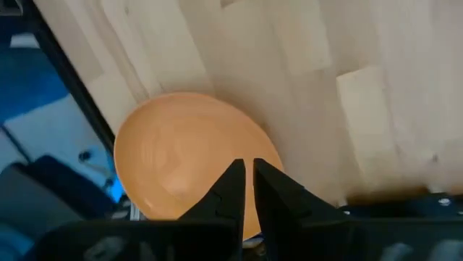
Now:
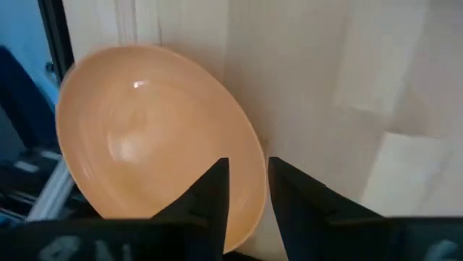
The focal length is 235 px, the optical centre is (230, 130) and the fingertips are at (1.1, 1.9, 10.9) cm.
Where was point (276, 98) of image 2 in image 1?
[258, 92]
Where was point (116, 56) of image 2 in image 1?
[142, 114]
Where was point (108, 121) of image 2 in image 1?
[152, 167]
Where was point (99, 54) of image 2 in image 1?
[132, 118]
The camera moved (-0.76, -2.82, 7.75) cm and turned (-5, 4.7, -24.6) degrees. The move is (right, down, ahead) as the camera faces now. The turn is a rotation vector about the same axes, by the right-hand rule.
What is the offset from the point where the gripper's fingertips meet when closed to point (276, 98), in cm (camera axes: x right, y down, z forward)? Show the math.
Same point in image 1: (258, 92)
Lens distortion: small
Without the rotation = (258, 92) rotated by (5, -4.7, 24.6) degrees = (257, 83)
Parallax in x = 257 - 276 = -19 px
Pixels from centre = 257 - 230 = 27 px
Depth = (focal length * move right - pixels from centre * move ahead) / parallax = (235 * (-0.76) - 27 * 7.75) / (-19) = (-178.6 - 209.25) / (-19) = -387.85 / (-19) = 20.4 cm
Right of the camera = (x - centre x) * depth / focal length = (276 - 230) * 20.4 / 235 = 4.0 cm
Down from the camera = (y - centre y) * depth / focal length = (98 - 130) * 20.4 / 235 = -2.8 cm
From the fingertips = (right, down, depth) - fingertips = (4.0, -2.8, 20.4) - (1.1, 1.9, 10.9) = (2.9, -4.7, 9.5) cm
Between the fingers? no
